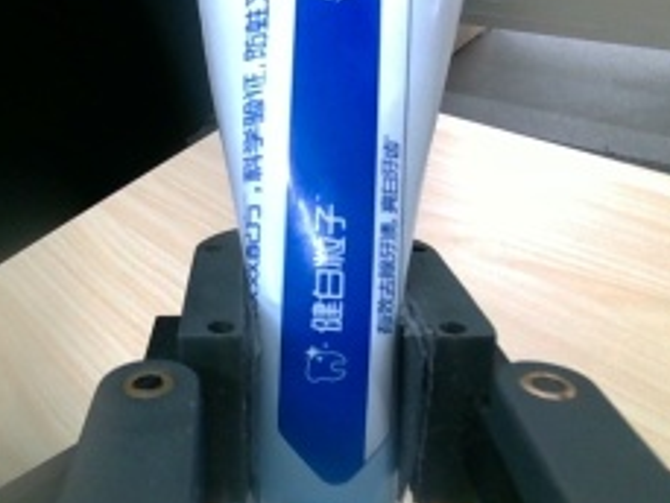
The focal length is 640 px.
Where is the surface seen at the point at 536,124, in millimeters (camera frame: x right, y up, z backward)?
(448, 288, -1498)

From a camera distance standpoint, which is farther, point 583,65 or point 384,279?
point 583,65

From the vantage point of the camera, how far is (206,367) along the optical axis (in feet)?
0.253

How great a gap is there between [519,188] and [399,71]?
0.326 metres

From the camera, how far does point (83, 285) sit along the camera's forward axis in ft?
1.221

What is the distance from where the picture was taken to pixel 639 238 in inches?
13.64

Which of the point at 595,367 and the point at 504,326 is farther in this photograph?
the point at 504,326

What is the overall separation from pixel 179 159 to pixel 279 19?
1.345ft

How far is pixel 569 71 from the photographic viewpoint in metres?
1.534

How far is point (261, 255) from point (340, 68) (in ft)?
0.085

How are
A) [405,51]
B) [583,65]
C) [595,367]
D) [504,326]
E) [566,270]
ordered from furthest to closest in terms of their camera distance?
[583,65], [566,270], [504,326], [595,367], [405,51]

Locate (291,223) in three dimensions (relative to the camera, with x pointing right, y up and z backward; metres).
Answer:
(-0.006, 0.004, -0.083)

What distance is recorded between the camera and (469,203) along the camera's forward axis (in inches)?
15.17

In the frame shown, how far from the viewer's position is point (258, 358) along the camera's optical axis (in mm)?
86

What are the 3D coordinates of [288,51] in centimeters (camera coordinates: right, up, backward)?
(-0.6, 2.5, -7.8)

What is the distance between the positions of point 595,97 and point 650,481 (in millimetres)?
1569

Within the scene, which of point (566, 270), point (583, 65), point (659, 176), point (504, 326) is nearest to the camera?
point (504, 326)

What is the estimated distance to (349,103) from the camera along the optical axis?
3.15 inches

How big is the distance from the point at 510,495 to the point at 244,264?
4.5 cm

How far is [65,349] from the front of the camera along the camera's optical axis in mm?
333

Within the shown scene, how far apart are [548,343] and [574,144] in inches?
47.72

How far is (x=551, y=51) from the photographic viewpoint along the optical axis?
158.0cm

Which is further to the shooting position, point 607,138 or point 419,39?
point 607,138
